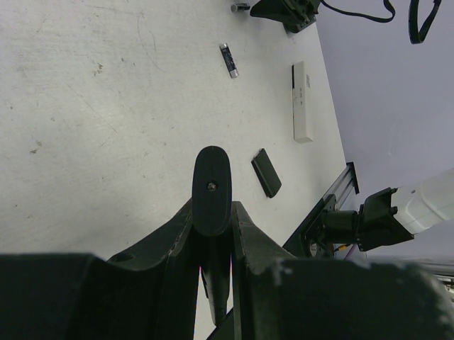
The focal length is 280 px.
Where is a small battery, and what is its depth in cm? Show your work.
Location: (224, 47)
Endpoints: (222, 44), (235, 77)
Size in pixels = sqrt((235 - 222)**2 + (77 - 44)**2) = 35 px
Real size ~ 4.3 cm
Depth = focal length * real size / size in pixels = 280 * 4.3 / 35 = 34.4 cm
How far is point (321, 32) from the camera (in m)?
0.705
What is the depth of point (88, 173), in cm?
20.0
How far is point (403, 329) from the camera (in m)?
0.029
